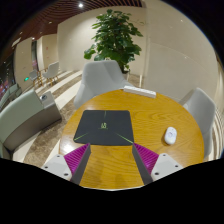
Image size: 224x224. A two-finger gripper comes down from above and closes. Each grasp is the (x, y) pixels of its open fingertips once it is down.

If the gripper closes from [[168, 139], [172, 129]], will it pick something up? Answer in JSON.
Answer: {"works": false, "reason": "finger_hits_object"}

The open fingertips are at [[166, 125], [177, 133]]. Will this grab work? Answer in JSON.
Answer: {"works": false, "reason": "slips"}

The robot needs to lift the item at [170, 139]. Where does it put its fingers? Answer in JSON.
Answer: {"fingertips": [[163, 132], [176, 139]]}

